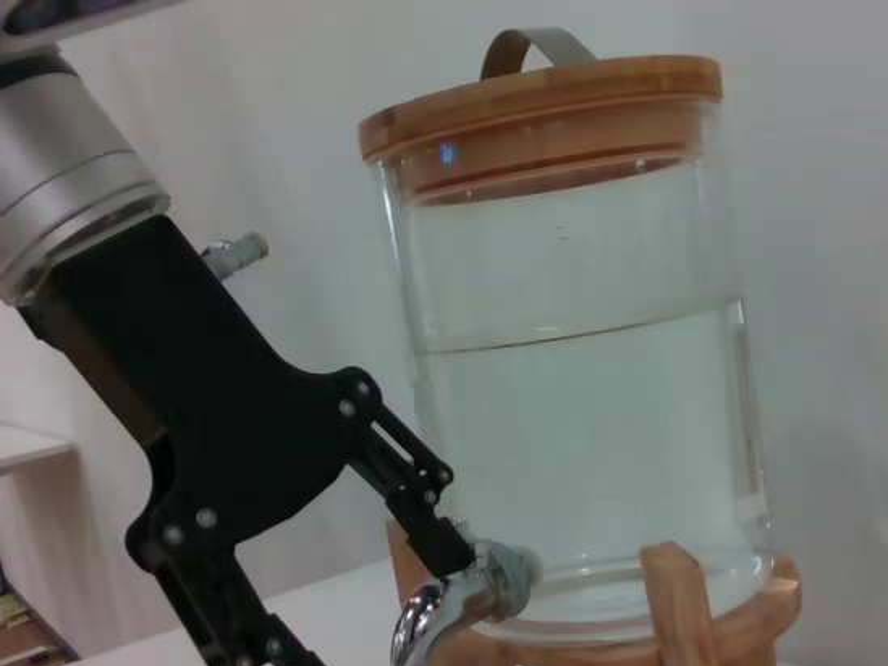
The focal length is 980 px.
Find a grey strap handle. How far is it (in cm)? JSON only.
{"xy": [505, 57], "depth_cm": 41.5}
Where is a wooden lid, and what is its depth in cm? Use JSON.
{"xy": [547, 92], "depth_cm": 34.8}
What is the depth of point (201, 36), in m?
1.085
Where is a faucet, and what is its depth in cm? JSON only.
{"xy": [490, 590], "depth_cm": 39.3}
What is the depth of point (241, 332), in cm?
29.5
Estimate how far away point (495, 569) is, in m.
0.392
